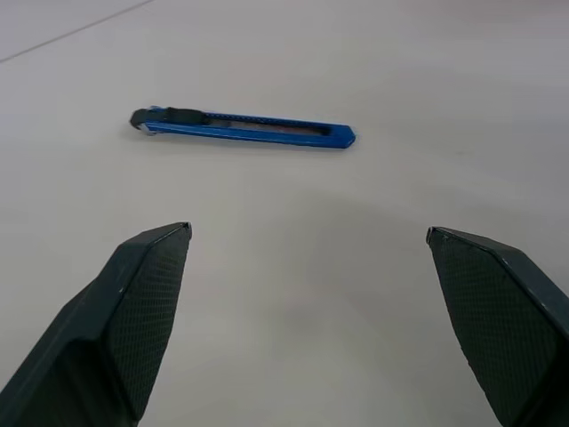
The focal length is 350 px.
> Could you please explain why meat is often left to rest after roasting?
Resting helps the meat keep more of its juices when it is sliced.
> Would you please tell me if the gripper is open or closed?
The gripper is open.
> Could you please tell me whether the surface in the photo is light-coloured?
Yes, it is.
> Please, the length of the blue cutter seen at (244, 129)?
Approximately 4.7 inches.
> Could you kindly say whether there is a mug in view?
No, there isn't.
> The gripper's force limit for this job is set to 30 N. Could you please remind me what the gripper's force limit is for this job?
30 N
